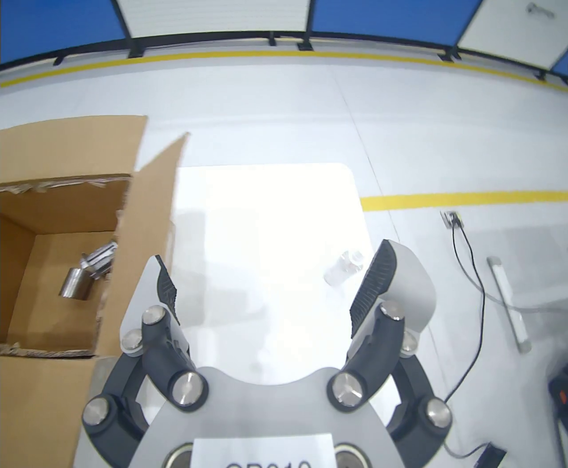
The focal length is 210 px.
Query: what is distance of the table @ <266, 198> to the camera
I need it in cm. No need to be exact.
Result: Roughly 47 centimetres.
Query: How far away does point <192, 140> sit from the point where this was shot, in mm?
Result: It's 1343 millimetres away.
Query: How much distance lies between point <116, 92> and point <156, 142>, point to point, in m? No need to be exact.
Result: I'd say 0.66 metres.
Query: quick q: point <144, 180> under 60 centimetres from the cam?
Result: Yep.
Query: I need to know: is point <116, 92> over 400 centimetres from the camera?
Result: Nope.
